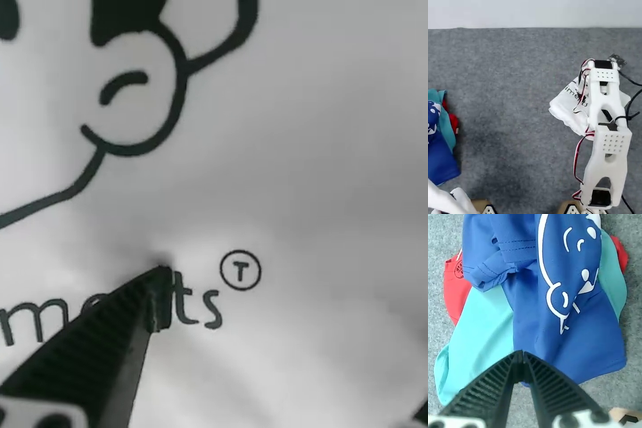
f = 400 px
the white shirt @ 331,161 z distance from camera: 5 inches
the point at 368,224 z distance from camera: 5 inches
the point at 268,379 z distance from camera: 6 inches
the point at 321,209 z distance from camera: 5 inches
